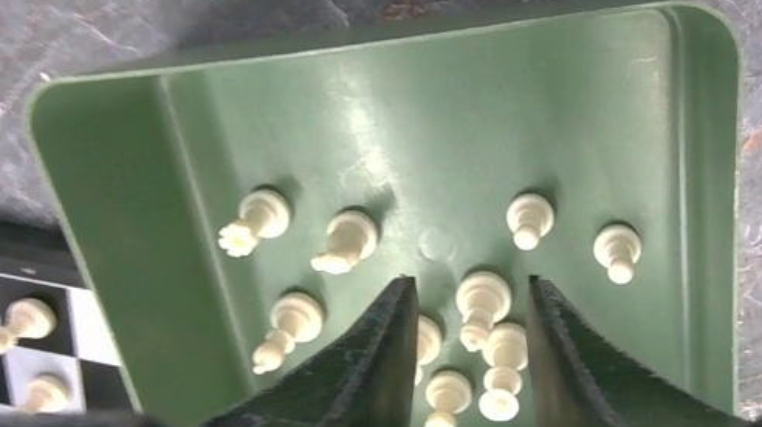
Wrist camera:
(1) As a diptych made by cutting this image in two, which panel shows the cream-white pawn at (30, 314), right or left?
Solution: left
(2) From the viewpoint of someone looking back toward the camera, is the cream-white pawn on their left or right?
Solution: right
